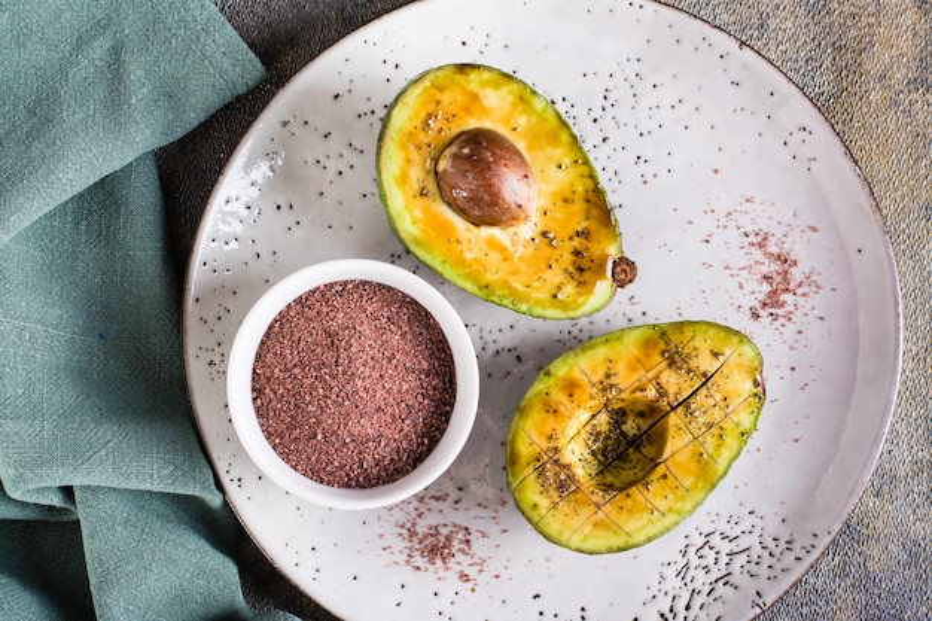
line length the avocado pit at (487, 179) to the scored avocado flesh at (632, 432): 4.2 inches
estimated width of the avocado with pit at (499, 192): 2.6 inches
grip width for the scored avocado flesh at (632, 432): 2.6 inches
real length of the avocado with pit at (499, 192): 3.8 inches
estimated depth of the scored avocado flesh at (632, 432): 20.6 inches
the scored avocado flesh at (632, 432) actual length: 3.7 inches
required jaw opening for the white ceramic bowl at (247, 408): 3.4 inches
